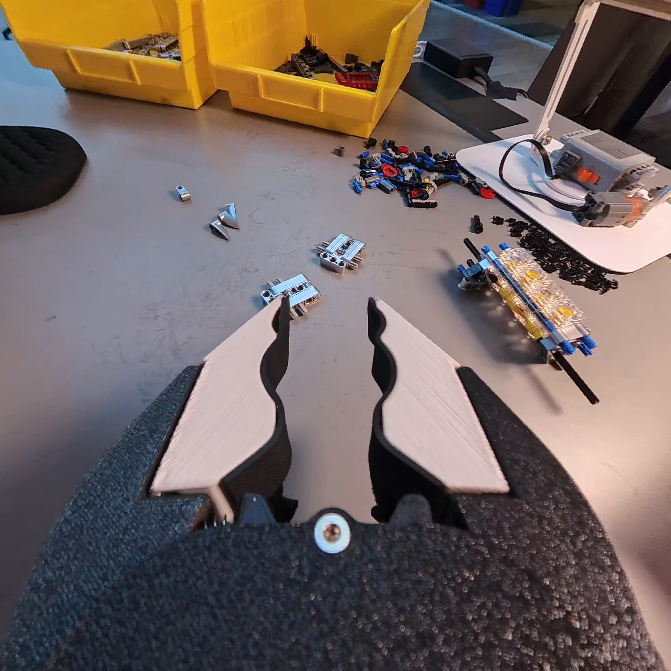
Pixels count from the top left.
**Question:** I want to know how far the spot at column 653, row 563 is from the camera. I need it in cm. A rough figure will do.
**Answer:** It's roughly 16 centimeters from the lens.

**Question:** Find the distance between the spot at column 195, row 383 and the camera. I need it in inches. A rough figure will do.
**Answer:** Looks like 3 inches.

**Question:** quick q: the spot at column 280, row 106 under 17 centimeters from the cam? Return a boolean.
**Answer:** false

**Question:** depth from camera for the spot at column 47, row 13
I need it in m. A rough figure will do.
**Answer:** Estimated at 0.38 meters.

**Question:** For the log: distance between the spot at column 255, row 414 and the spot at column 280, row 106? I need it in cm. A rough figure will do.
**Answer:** That's roughly 42 centimeters.

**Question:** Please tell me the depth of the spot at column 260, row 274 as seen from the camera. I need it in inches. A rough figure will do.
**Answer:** About 10 inches.

